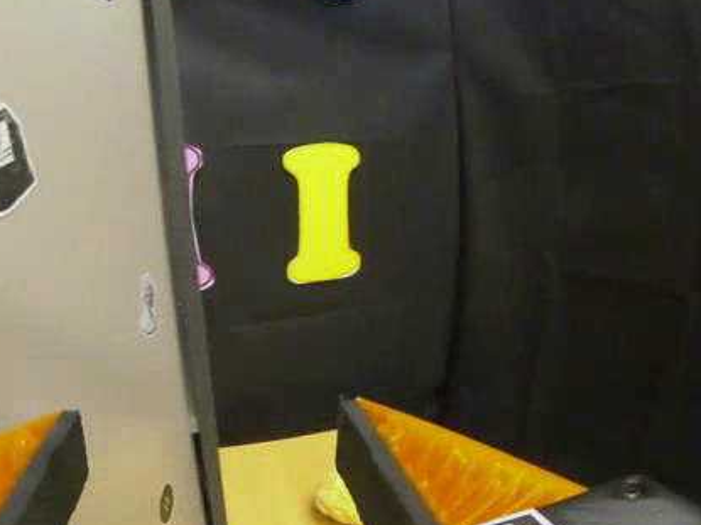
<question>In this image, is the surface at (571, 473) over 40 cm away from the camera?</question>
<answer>Yes.</answer>
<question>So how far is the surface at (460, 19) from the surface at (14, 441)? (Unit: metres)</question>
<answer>1.002</answer>
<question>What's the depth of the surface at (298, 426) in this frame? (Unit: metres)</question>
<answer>0.968</answer>
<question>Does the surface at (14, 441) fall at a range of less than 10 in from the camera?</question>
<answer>Yes.</answer>
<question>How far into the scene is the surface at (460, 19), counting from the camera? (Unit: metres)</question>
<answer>0.896</answer>
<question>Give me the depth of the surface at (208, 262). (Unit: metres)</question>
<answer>0.831</answer>
